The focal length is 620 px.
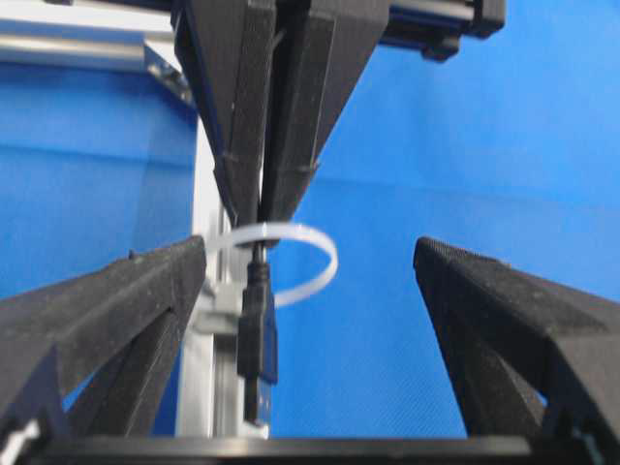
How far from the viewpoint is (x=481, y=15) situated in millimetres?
182

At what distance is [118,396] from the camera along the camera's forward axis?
11.7 centimetres

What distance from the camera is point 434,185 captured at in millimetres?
314

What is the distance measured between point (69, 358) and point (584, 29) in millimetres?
448

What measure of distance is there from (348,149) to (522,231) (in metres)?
0.096

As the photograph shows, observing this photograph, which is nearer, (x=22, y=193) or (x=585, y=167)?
(x=22, y=193)

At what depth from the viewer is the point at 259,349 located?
0.507 ft

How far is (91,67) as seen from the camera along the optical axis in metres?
0.319

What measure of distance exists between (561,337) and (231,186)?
11.4 centimetres

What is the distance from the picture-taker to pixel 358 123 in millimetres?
333

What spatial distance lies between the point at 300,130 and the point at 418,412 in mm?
125

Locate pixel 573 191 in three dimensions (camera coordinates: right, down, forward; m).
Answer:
(0.147, -0.020, 0.329)

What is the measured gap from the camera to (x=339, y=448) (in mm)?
65

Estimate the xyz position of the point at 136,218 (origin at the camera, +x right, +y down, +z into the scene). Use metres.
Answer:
(-0.071, -0.004, 0.270)

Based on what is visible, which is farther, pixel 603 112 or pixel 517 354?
pixel 603 112

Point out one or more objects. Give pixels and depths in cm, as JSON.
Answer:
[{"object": "plug", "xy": [259, 330], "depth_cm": 15.7}]

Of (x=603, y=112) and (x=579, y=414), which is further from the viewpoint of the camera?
(x=603, y=112)

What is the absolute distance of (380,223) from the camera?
0.292 metres
